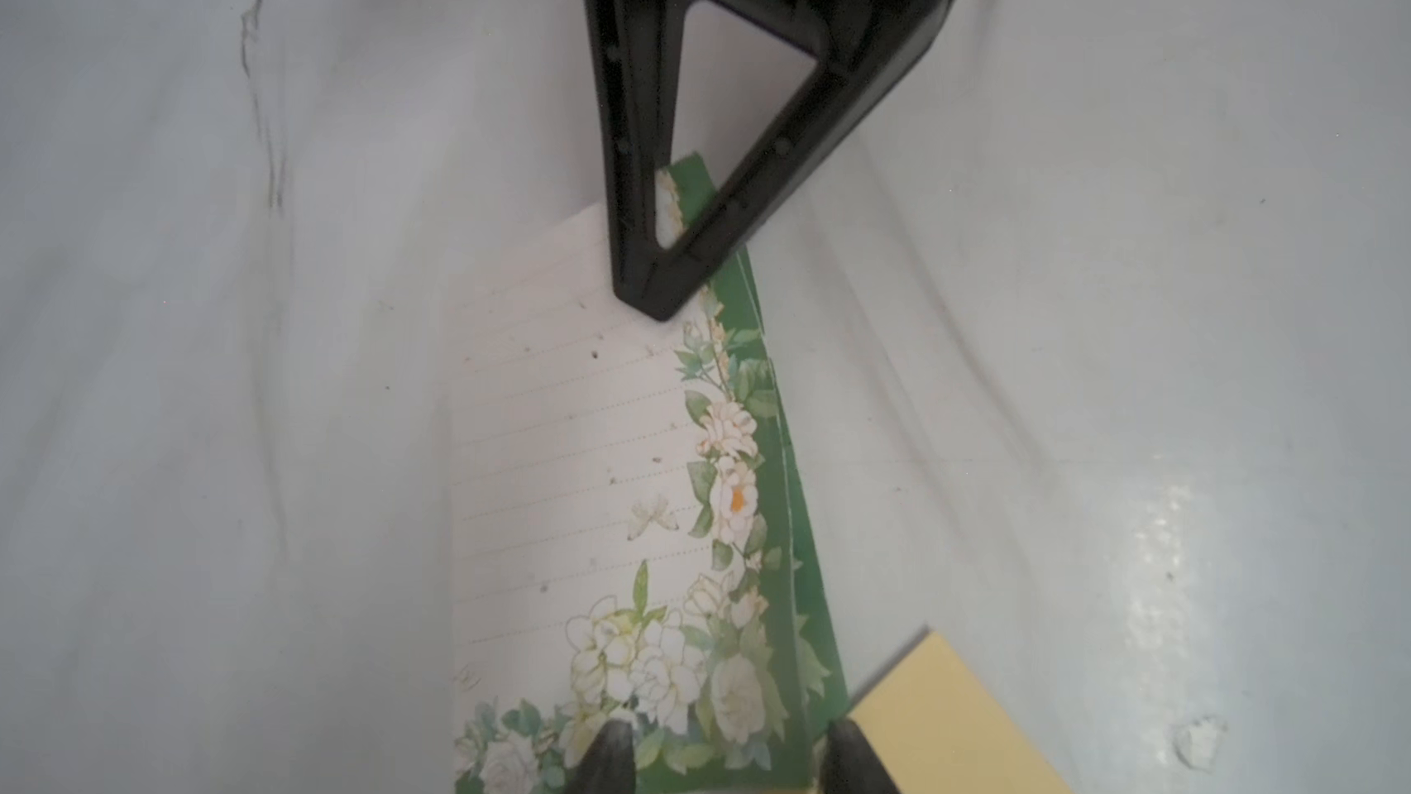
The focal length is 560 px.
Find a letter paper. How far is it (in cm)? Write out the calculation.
Location: (582, 516)
Edge pixels: (452, 530), (800, 480)
Size in the image = sqrt((800 - 452)**2 + (530 - 480)**2) = 352 px
True size ~ 8.5 cm
Depth = focal length * true size / size in the image = 560 * 8.5 / 352 = 13.5 cm
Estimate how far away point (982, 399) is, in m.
0.13
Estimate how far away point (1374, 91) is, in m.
0.14
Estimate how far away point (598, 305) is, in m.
0.15
